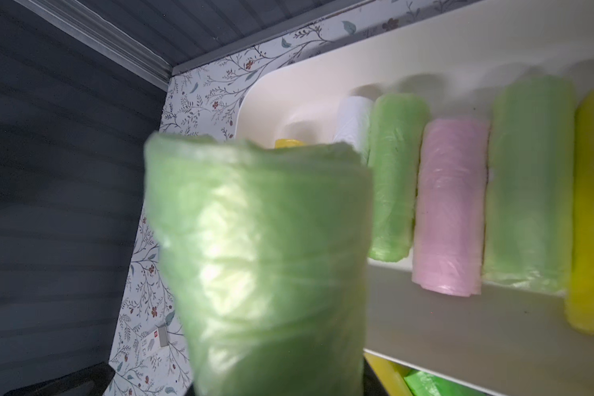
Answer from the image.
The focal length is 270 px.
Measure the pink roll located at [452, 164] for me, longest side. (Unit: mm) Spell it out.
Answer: One hundred thirty-one millimetres.
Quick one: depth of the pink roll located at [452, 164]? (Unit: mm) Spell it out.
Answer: Two hundred fifteen millimetres.
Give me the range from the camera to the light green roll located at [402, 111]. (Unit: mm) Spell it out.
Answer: Two hundred forty millimetres.
